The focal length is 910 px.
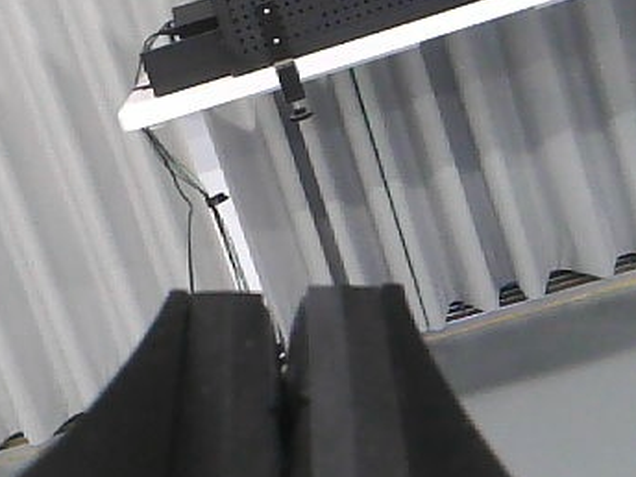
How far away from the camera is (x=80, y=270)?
6.937 feet

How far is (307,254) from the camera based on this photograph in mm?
2102

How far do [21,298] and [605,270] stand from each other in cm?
135.0

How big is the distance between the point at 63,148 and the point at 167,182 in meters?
0.238

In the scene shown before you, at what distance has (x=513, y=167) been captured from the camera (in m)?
2.072

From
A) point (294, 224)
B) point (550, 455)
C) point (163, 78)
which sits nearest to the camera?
point (163, 78)

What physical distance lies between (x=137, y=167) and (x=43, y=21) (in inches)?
14.87

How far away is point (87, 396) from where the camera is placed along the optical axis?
214.8 centimetres

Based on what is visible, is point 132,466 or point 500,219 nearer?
point 132,466

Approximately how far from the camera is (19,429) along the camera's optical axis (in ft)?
7.296

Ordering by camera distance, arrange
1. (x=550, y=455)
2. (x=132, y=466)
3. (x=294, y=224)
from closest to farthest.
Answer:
(x=132, y=466) → (x=550, y=455) → (x=294, y=224)

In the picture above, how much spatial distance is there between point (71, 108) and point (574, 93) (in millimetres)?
1114

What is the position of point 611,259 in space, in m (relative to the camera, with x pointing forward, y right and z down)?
(2.144, 0.671, 0.045)

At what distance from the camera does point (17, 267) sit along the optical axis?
2.100 meters

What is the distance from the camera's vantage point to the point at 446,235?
213.3cm

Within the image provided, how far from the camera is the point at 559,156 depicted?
2.063m

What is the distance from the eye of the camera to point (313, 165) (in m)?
2.035

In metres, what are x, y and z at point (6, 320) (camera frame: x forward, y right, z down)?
(2.116, -0.714, 0.187)

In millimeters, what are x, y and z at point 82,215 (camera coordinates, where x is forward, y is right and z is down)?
(2027, -525, -51)

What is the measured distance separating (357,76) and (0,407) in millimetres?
1159

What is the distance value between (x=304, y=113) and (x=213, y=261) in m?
0.923

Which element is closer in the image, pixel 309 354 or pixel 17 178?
pixel 309 354

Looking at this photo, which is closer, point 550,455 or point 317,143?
point 550,455
